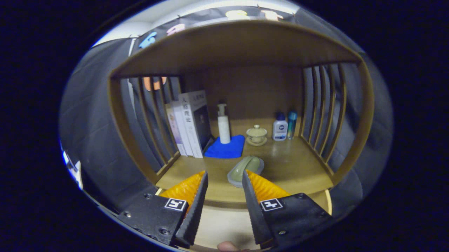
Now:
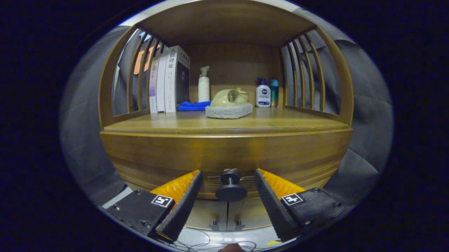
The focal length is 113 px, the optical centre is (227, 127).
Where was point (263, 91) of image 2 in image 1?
[281, 127]
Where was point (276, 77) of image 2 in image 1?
[296, 105]
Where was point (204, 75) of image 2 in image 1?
[222, 113]
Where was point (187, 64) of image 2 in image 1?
[203, 102]
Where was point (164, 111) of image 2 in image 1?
[193, 156]
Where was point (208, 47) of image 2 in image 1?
[219, 74]
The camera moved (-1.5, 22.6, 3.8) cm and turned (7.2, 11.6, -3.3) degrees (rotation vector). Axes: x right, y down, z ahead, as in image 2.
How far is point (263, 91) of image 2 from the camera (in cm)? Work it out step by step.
Match in image 1: (281, 127)
Lens distortion: too large to triangulate
Depth ≈ 41.6 cm
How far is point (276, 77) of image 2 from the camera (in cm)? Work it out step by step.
Match in image 1: (296, 105)
Lens distortion: too large to triangulate
Depth ≈ 43.2 cm
